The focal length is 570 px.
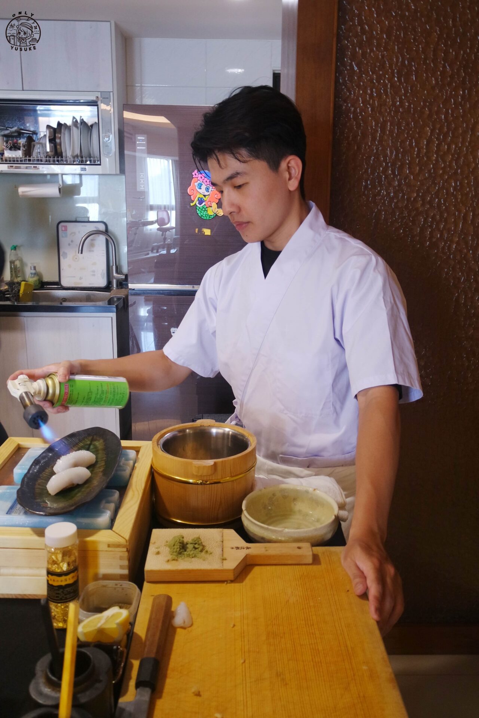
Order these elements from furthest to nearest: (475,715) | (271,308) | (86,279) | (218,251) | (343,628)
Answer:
(86,279)
(218,251)
(475,715)
(271,308)
(343,628)

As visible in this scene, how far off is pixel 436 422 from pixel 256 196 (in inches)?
35.1

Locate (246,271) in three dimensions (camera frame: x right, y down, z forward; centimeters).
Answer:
(2, -22, 146)

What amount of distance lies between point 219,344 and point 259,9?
7.14 feet

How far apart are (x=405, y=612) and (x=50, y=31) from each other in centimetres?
321

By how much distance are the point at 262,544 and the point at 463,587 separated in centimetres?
131

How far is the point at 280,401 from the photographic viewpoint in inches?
52.9

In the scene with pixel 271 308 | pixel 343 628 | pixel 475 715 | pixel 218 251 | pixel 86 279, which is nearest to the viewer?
pixel 343 628

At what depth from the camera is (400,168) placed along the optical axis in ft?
5.14

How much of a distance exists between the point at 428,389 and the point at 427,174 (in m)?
0.61

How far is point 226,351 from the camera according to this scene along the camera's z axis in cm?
147

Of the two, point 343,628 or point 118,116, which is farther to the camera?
point 118,116

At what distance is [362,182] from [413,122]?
0.66 feet

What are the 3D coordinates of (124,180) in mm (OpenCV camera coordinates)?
(-721, -1119, 3574)

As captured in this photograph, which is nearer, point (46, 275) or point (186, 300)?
point (186, 300)

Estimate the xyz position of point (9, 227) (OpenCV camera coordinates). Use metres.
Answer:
(-1.43, -0.82, 3.57)

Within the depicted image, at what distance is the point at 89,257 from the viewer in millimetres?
3535

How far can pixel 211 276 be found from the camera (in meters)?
1.57

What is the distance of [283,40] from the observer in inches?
72.7

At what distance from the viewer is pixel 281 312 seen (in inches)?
52.5

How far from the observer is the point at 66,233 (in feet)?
11.6

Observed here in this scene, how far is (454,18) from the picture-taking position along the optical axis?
1.48 m

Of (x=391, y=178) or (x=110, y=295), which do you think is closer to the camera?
(x=391, y=178)
